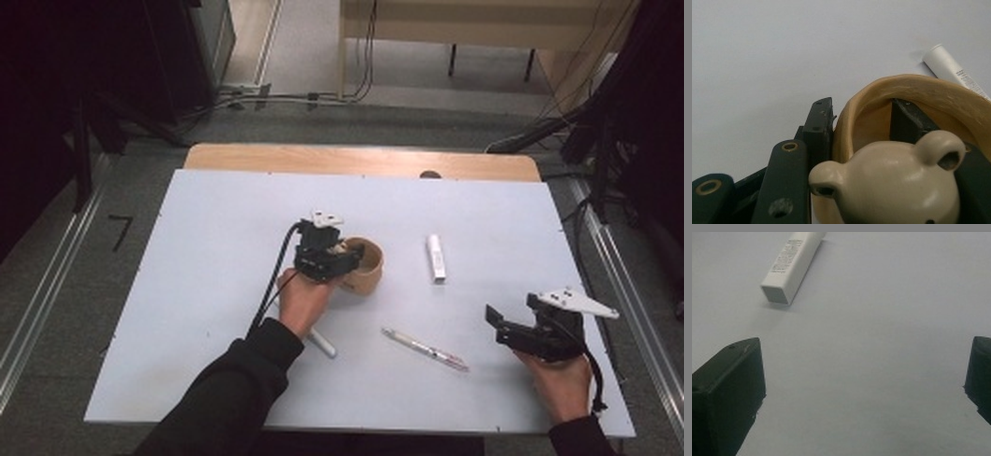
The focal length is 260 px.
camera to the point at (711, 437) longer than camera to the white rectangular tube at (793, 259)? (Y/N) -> N
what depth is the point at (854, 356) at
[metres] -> 0.17 meters
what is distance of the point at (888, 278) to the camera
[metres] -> 0.21 meters
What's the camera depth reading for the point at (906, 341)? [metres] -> 0.17 meters
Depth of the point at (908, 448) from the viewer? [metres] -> 0.13 meters
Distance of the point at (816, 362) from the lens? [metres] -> 0.17 meters
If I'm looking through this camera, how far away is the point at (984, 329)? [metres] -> 0.17 meters
